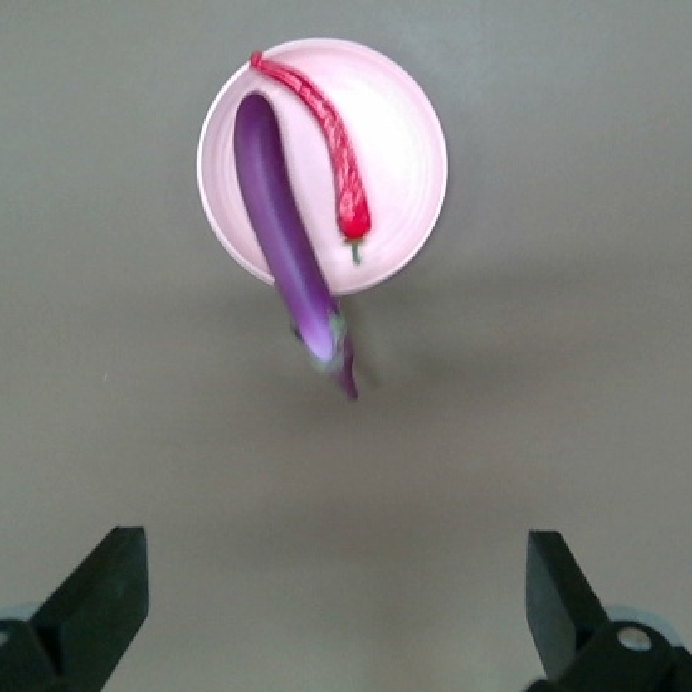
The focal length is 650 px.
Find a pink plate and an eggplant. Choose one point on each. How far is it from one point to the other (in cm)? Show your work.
Pink plate: at (395, 128), depth ≈ 52.0 cm
Eggplant: at (266, 190), depth ≈ 47.9 cm
Difference across the image ≈ 11.3 cm
Depth difference = 52.0 - 47.9 = 4.1 cm
Distance = √(difference across the image² + depth difference²) = √(11.3² + 4.1²) = 12.0 cm
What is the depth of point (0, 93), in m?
0.524
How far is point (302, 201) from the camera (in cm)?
53.4
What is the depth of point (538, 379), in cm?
56.7
